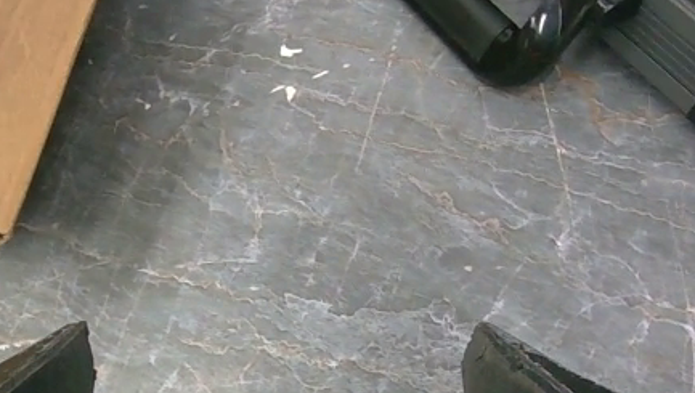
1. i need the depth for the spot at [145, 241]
31.0 cm from the camera.
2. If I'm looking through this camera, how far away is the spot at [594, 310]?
About 28.0 cm.
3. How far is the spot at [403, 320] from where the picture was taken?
28.4 cm.
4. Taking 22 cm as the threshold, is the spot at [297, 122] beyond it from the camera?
Yes
